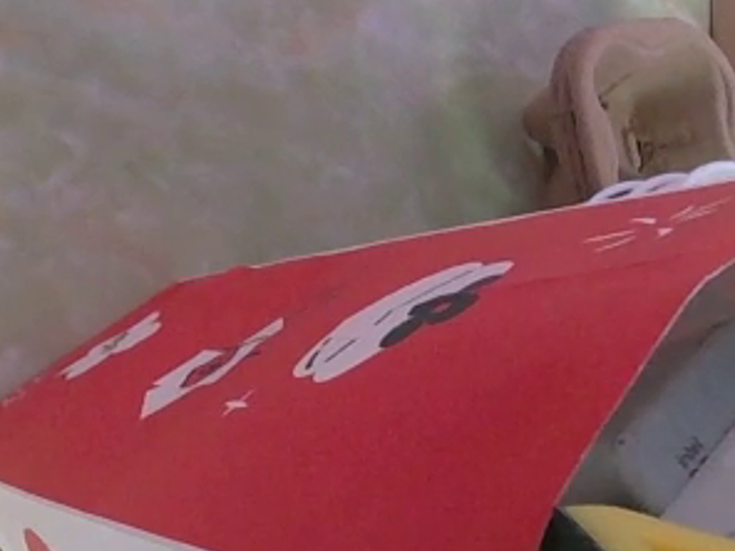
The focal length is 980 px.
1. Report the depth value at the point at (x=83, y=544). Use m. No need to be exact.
0.18 m
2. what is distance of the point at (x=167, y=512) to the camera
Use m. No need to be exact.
0.15 m
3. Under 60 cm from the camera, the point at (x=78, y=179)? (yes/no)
yes
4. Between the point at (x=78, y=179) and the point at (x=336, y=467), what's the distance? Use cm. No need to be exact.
24 cm
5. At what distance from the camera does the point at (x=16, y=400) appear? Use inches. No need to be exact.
12 in
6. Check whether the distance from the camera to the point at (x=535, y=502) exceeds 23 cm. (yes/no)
no
